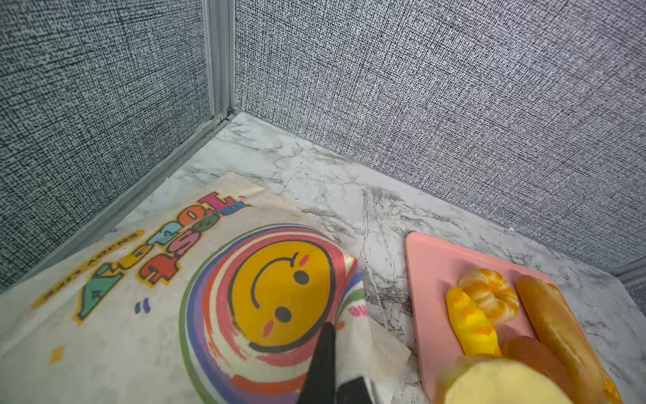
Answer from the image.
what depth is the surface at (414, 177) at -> 60.4 cm
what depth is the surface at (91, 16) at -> 26.2 cm
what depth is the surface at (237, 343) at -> 10.8 cm
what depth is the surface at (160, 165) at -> 44.2 cm
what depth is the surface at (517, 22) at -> 38.0 cm
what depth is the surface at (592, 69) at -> 40.0 cm
